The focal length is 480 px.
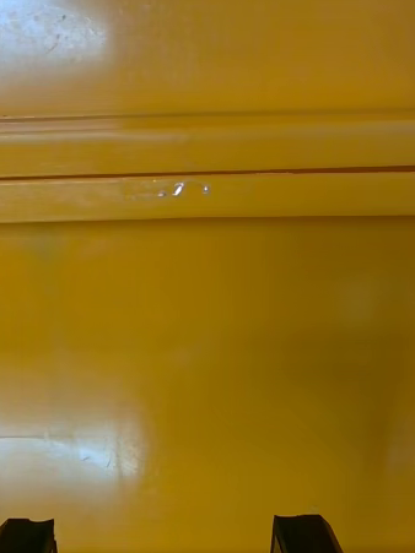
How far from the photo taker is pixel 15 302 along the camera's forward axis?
24.6 cm

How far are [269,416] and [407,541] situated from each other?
0.14 metres

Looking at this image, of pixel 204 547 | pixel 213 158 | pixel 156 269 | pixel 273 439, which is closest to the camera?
pixel 213 158

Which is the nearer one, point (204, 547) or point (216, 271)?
point (216, 271)

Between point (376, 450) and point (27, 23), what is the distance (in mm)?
288

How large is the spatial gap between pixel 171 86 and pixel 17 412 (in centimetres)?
19.3

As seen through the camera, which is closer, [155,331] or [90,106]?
[90,106]

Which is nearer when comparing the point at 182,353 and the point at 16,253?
the point at 16,253

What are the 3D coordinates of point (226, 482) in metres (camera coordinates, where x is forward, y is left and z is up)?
(0.287, -0.012, -0.125)

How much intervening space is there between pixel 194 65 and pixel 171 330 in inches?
5.05

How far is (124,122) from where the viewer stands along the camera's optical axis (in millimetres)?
221

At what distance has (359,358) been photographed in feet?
0.88

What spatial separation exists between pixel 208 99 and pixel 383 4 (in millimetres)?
84

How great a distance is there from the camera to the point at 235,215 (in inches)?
6.92

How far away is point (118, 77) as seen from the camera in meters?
0.22

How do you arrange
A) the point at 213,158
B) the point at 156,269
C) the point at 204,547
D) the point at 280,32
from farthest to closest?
the point at 204,547
the point at 156,269
the point at 280,32
the point at 213,158

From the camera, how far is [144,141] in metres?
0.17

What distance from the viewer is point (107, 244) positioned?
0.24m

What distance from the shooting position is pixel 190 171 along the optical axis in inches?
6.69

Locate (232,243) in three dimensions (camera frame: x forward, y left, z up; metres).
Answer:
(0.244, -0.012, 0.016)

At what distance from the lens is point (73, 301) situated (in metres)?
0.25

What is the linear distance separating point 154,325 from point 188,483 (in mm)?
106

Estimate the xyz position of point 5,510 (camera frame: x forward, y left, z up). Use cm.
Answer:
(28.6, 12.7, -14.8)
